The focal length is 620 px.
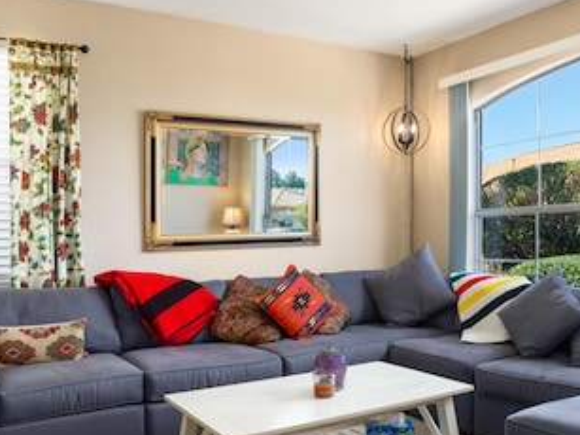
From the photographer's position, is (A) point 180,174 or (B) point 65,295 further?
(A) point 180,174

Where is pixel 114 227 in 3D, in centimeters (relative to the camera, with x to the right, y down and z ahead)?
(-112, 7, 393)

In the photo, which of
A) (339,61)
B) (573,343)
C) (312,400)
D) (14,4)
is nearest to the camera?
(312,400)

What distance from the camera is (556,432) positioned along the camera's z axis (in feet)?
6.86

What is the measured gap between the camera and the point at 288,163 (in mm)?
4601

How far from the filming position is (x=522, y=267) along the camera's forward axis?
14.4 ft

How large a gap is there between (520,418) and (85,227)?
8.97 feet

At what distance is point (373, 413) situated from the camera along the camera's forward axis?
2.40m

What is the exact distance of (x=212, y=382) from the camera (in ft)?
10.4

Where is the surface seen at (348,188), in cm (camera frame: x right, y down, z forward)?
(46, -23, 490)

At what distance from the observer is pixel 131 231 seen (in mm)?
3997

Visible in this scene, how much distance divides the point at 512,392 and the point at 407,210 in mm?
2389

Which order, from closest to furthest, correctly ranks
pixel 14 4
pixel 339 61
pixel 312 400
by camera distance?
pixel 312 400 → pixel 14 4 → pixel 339 61

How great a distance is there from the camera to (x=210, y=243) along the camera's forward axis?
4257mm

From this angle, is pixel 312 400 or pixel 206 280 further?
pixel 206 280

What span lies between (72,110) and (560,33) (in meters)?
3.06

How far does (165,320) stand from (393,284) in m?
1.66

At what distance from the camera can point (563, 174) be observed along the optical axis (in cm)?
415

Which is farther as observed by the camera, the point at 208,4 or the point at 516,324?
the point at 208,4

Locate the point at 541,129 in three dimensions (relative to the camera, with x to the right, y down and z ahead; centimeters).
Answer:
(175, -61, 432)

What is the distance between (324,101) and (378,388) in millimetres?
2671

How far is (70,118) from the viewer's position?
3.71m

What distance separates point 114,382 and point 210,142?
1.88 m
